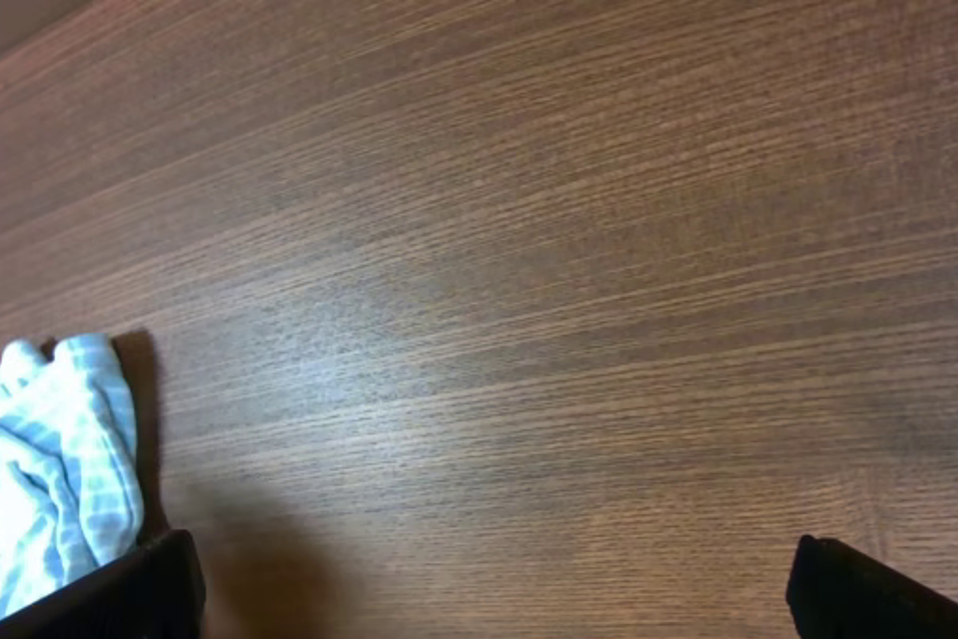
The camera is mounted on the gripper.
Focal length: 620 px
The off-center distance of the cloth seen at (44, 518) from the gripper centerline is 0.23 metres left.
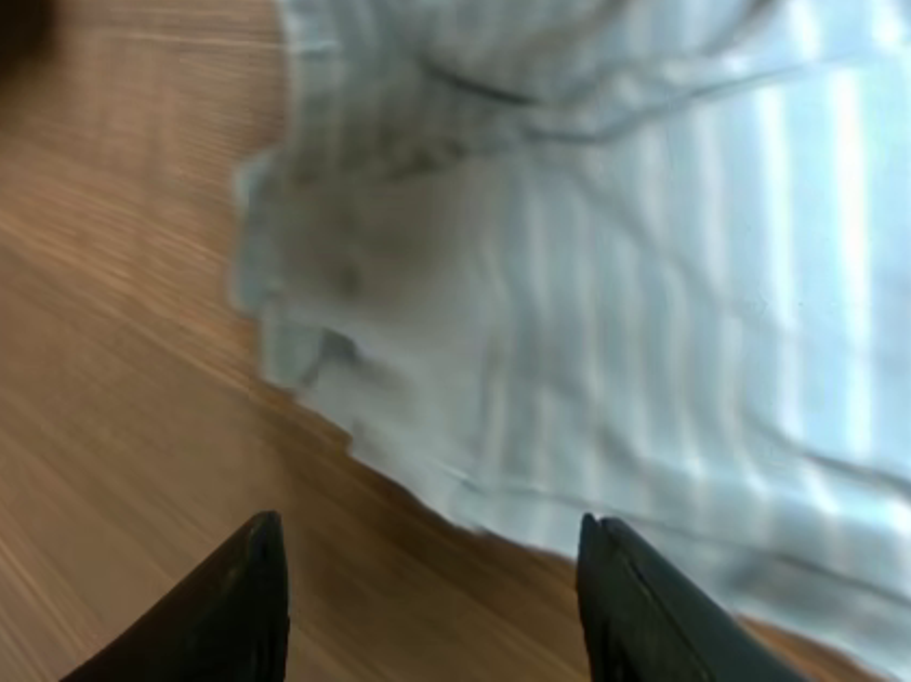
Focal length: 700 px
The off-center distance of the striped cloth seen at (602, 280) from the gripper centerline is 0.03 metres right.
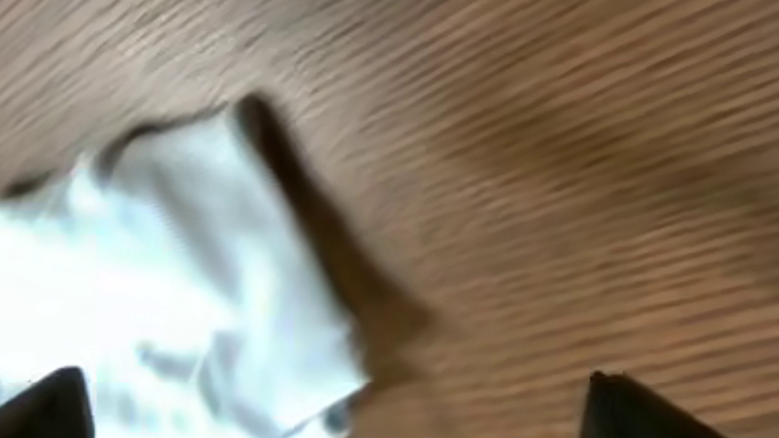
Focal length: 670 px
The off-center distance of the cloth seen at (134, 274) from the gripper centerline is 0.06 metres left.
